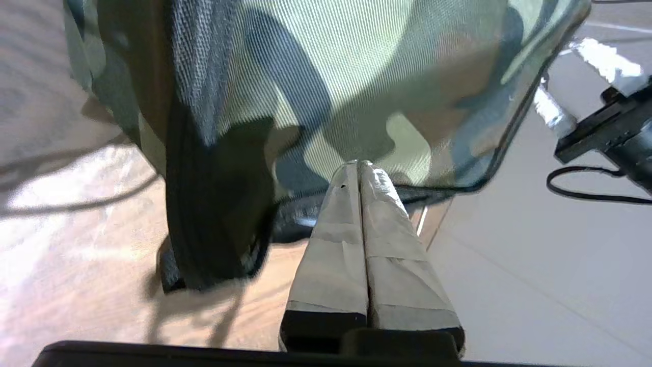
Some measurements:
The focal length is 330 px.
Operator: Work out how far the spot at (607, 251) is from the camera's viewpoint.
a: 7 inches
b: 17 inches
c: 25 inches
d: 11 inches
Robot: c
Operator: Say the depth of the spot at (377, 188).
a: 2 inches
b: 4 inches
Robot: b
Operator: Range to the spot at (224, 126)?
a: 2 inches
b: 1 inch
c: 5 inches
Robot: c
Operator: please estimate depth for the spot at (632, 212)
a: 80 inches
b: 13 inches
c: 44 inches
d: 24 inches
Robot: d
